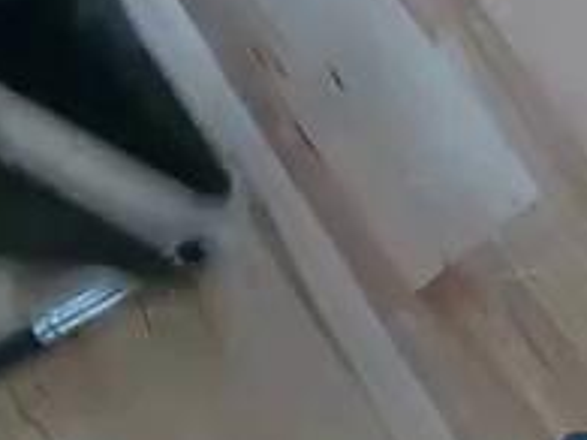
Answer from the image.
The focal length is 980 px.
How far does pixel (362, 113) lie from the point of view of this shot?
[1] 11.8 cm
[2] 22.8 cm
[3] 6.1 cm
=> [2]
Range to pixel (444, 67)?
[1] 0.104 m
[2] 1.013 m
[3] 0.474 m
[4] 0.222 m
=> [4]
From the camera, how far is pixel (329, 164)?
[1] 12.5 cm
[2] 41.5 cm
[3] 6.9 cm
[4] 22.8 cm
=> [4]
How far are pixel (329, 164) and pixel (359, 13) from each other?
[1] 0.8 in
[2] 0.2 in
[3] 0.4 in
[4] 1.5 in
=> [4]
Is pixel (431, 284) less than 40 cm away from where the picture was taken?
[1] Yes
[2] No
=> [1]
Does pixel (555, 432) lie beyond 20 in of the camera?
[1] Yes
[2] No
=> [2]
